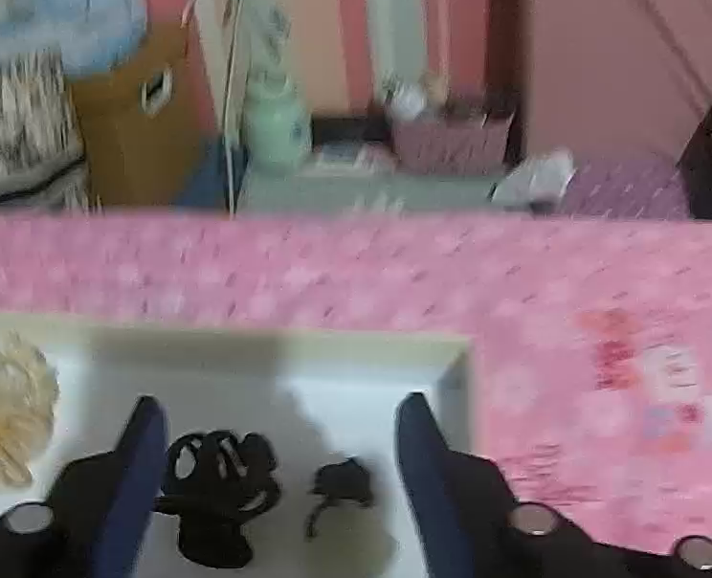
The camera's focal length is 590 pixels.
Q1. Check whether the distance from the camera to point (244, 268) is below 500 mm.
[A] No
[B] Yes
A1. B

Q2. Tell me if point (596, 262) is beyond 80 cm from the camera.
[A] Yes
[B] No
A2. B

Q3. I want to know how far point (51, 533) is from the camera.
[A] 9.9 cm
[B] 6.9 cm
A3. B

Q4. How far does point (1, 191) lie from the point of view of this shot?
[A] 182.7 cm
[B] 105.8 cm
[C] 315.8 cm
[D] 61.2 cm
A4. D

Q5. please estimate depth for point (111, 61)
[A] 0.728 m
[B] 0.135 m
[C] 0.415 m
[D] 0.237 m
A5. A

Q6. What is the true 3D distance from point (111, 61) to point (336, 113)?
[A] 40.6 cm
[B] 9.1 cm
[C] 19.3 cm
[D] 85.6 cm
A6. A

